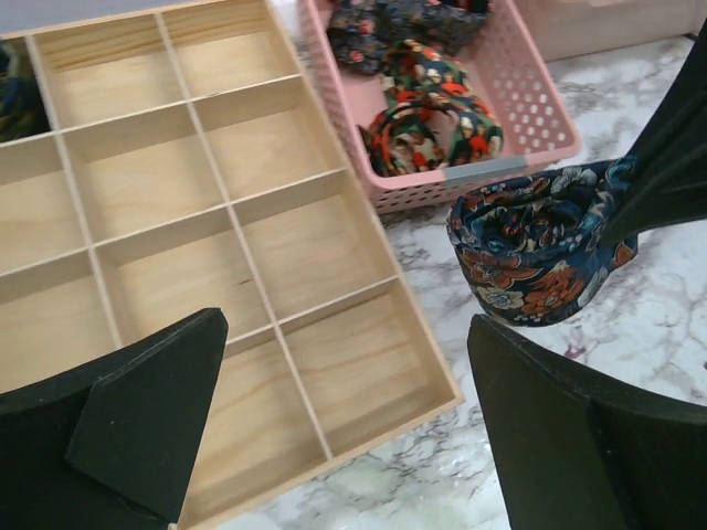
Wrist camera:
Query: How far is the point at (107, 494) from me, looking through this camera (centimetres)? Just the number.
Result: 8.3
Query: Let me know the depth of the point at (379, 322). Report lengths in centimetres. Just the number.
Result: 39.2
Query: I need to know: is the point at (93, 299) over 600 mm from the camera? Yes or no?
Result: no
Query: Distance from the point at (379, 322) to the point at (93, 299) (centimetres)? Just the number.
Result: 24.5
